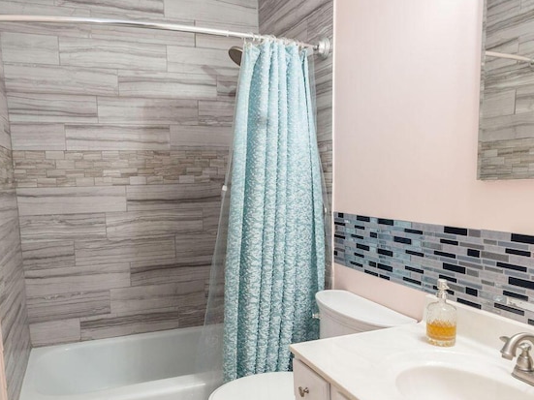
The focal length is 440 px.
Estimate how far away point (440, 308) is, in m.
1.285
